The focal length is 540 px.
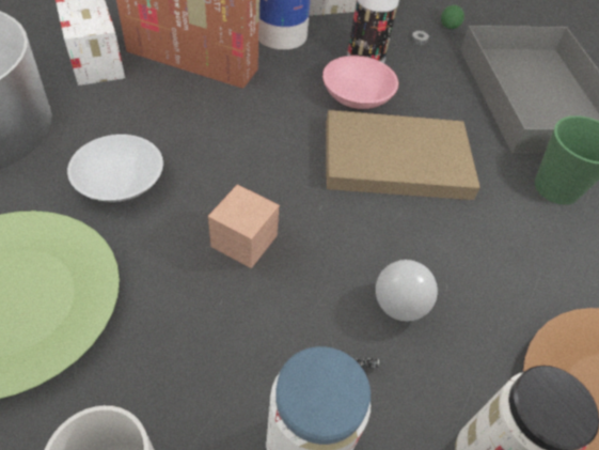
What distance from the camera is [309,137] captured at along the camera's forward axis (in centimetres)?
75.6

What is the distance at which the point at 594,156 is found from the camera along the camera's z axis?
70.3 cm

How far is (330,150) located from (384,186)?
3.42 inches

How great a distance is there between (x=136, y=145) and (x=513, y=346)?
513 mm

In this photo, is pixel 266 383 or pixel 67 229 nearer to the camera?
pixel 266 383

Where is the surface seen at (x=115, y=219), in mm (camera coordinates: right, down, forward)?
(-219, -6, 640)

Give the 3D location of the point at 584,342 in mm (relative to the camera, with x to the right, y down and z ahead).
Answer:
(308, 127, 575)

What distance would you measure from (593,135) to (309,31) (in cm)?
48.2

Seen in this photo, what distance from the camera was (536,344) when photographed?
21.96 inches

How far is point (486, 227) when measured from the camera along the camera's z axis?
0.678 metres

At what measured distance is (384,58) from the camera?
0.868 m

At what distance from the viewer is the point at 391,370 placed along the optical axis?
21.56 inches

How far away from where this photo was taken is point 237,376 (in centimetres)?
53.1

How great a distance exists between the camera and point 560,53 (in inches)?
36.64

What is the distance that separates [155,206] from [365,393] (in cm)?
37.8

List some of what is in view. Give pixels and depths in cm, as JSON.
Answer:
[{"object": "ball", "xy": [452, 17], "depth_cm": 93.4}, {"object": "bowl", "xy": [360, 81], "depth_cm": 83.9}, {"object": "box", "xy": [89, 35], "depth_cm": 73.6}]
